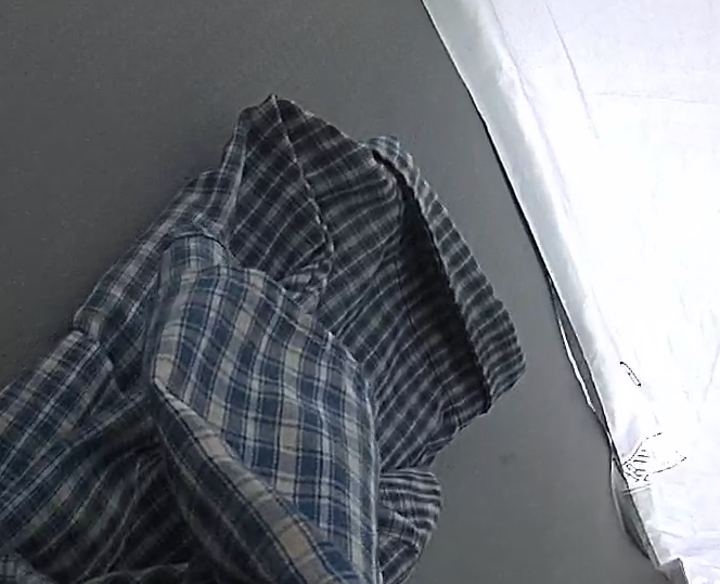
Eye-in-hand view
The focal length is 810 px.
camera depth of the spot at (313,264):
335 millimeters
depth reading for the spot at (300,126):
344 millimeters
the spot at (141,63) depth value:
322 millimeters
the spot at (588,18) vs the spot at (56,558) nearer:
The spot at (56,558)
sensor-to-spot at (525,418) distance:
614 millimeters
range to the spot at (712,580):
871 millimeters
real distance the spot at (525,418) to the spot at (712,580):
461 millimeters
